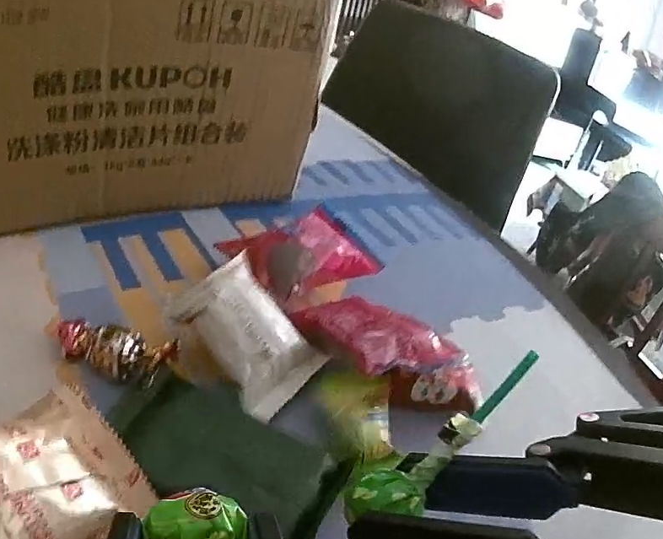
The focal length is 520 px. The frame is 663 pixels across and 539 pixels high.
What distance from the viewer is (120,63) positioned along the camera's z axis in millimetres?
227

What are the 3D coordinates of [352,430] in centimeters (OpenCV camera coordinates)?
(0.9, 6.0, 19.1)

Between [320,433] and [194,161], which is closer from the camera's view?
[320,433]

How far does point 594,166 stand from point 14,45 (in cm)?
433.8

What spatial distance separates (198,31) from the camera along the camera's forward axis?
238mm

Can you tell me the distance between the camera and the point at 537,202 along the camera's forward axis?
2.052 meters

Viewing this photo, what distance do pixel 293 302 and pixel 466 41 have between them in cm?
69.7

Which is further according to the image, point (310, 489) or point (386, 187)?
point (386, 187)

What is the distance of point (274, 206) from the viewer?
0.340 m

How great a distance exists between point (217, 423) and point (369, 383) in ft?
0.209

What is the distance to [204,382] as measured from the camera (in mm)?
201

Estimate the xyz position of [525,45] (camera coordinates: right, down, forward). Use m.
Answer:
(1.441, -1.624, 3.266)

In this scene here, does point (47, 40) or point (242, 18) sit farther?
point (242, 18)

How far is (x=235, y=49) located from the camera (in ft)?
0.835

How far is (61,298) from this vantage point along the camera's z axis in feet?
0.726

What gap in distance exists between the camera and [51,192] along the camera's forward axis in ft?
0.813

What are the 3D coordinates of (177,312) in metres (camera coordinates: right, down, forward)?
(-0.064, 0.017, 0.208)

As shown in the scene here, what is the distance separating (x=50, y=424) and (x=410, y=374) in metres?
0.145

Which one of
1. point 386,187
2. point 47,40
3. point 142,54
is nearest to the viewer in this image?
point 47,40

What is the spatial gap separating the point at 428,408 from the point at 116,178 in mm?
199

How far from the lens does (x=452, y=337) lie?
0.922 feet

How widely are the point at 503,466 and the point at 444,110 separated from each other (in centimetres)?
72.6

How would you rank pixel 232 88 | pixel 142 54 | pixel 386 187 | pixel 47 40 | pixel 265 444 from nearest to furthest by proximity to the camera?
1. pixel 265 444
2. pixel 47 40
3. pixel 142 54
4. pixel 232 88
5. pixel 386 187
